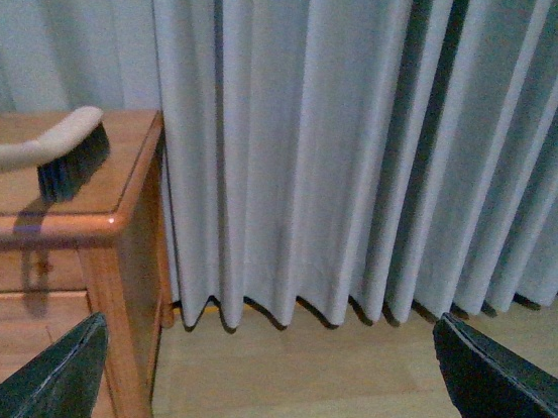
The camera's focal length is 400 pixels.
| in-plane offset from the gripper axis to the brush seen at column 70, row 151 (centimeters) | left by 19 and down by 7 |
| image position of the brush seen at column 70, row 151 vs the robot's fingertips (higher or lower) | higher |
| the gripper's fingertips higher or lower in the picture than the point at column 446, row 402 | higher |
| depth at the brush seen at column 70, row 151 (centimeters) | 43 |
